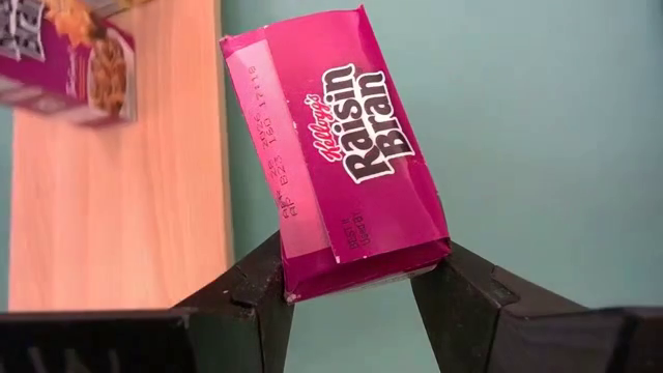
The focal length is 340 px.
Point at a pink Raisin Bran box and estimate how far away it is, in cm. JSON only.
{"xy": [365, 234], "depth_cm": 7.3}
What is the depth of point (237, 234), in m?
0.286
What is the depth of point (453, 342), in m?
0.077
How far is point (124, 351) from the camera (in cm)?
3.5
